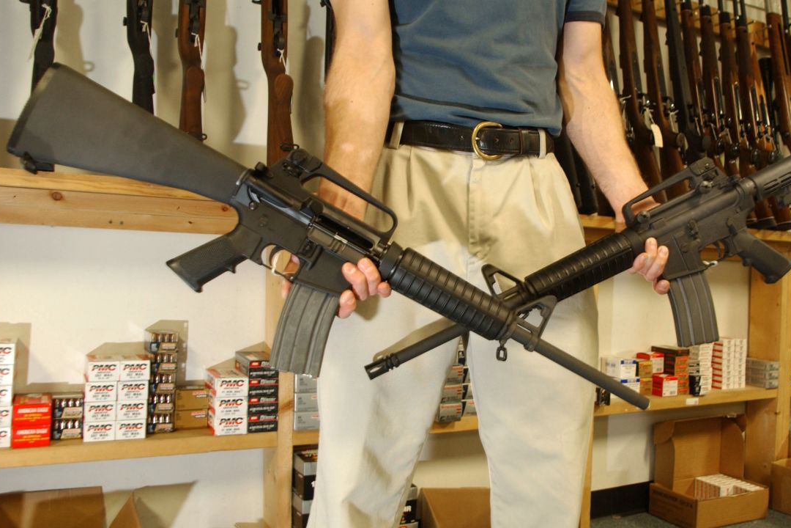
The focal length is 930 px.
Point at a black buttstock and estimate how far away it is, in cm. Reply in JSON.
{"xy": [113, 138], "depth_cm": 125.1}
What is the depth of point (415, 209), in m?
1.387
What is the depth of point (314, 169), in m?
1.302
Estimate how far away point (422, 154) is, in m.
1.407
